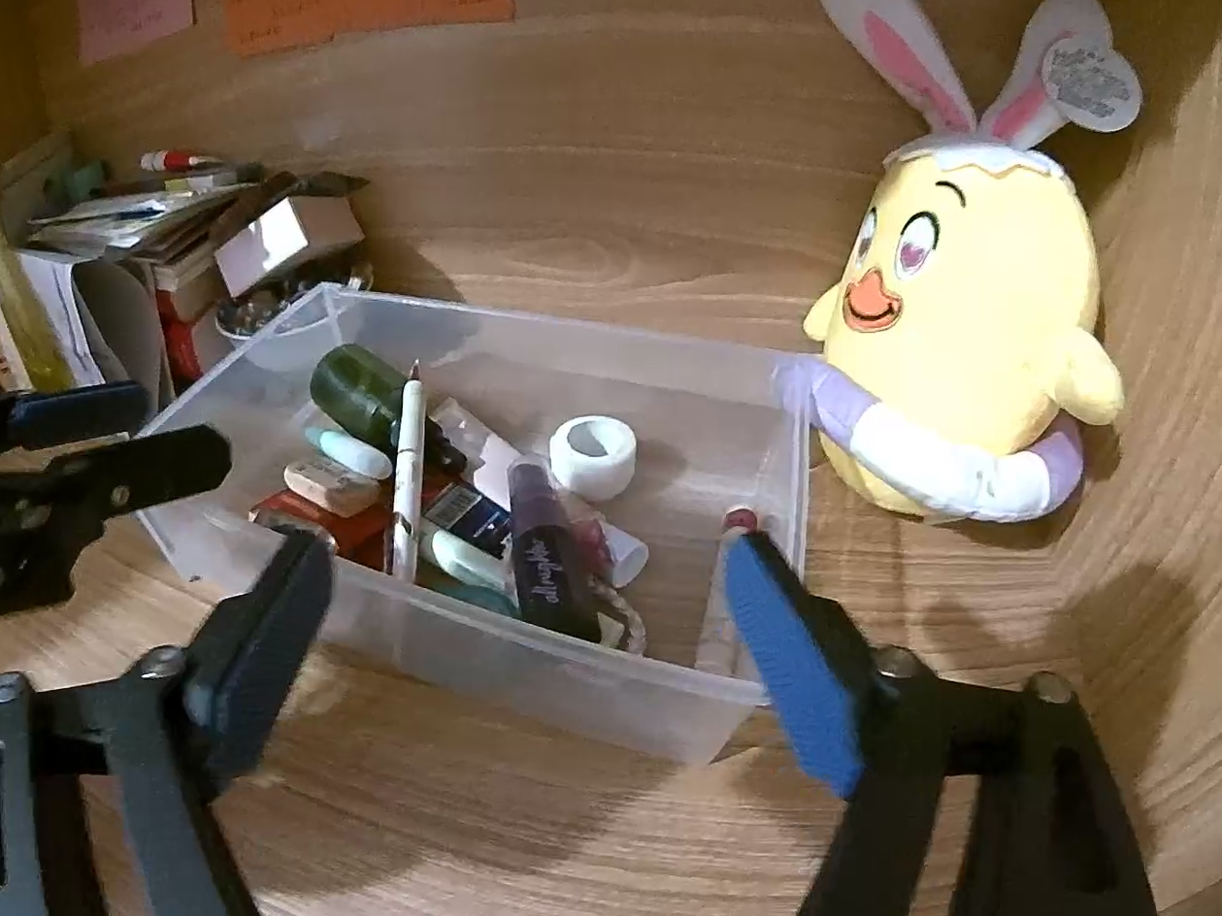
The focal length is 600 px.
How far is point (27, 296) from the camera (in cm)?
30.3
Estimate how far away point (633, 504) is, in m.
0.281
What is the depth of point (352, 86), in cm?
34.1
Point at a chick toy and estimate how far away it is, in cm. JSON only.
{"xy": [948, 383], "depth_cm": 18.8}
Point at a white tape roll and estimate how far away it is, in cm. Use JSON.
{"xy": [592, 448], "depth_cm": 29.1}
